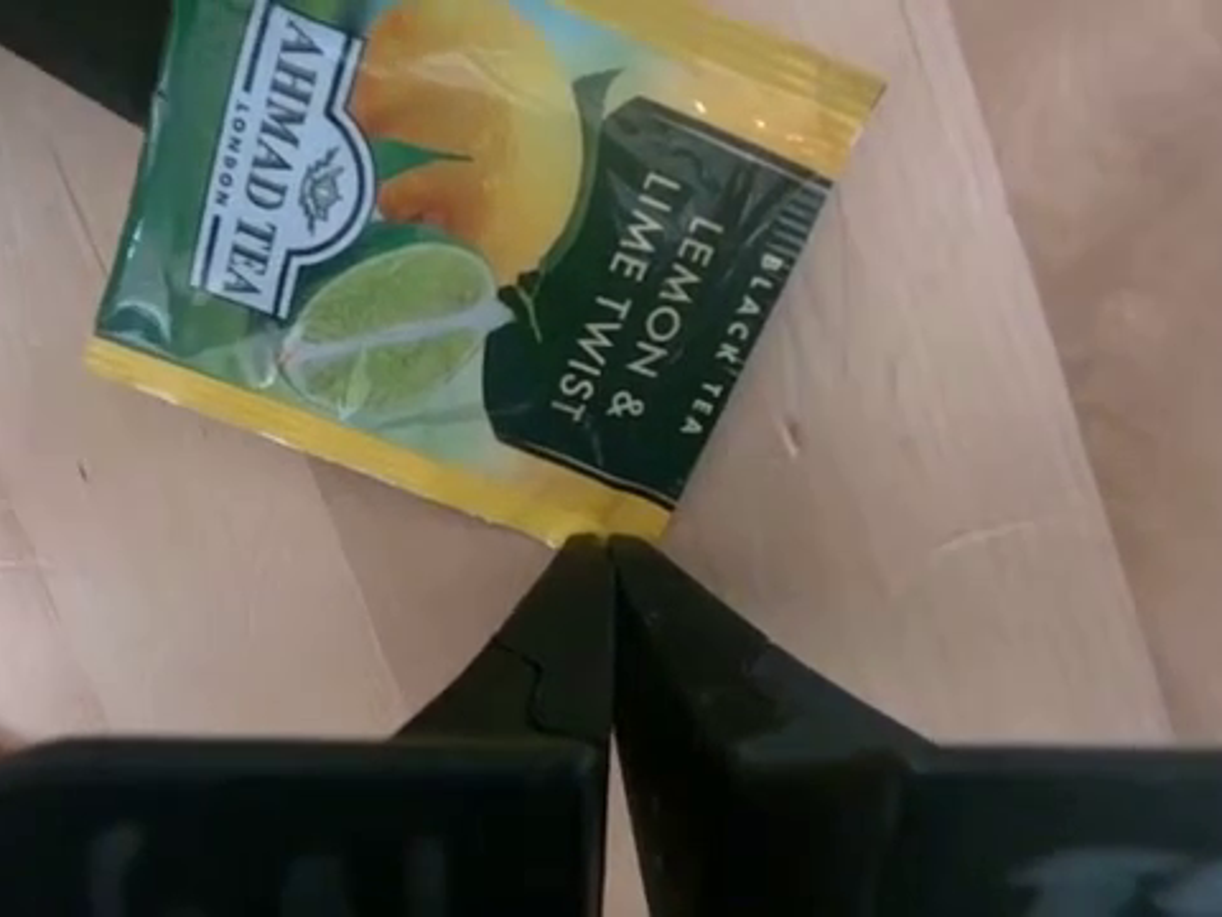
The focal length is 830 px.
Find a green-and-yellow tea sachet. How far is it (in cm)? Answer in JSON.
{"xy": [482, 194], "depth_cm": 8.9}
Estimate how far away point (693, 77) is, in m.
0.085
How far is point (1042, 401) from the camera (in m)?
0.093
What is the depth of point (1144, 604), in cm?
9.4
